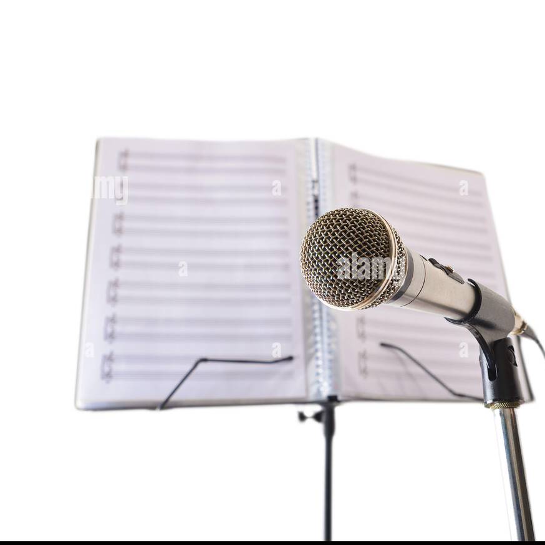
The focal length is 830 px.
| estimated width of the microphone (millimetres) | 44 |
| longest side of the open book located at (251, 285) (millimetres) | 413 |
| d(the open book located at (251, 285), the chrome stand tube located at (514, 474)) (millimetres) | 382 |
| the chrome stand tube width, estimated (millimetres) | 14 |
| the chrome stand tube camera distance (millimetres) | 527 |
